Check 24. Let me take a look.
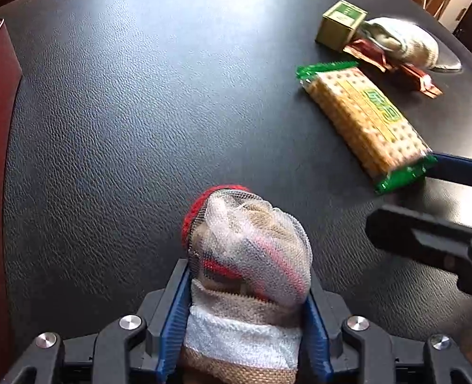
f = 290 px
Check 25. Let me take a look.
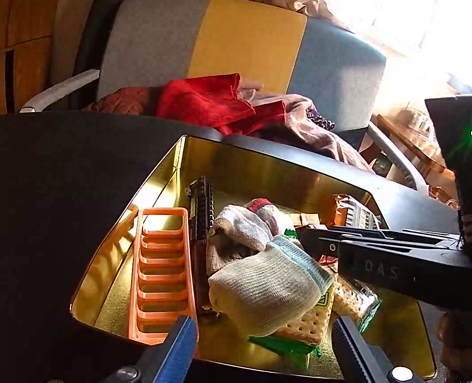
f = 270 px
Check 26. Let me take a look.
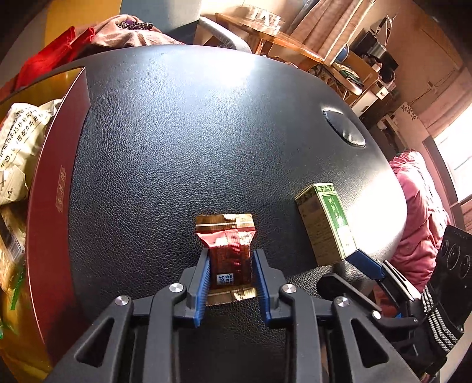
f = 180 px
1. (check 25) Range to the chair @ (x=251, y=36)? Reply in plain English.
Depth: 0.910 m.
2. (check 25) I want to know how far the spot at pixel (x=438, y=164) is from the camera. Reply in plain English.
Roughly 0.845 m.
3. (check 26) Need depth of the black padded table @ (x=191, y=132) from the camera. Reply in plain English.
It's 0.168 m away.
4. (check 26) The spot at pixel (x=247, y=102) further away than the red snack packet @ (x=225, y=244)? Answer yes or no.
yes
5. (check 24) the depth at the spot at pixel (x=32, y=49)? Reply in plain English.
It's about 0.197 m away.
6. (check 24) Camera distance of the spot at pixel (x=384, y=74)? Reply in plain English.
Approximately 0.238 m.
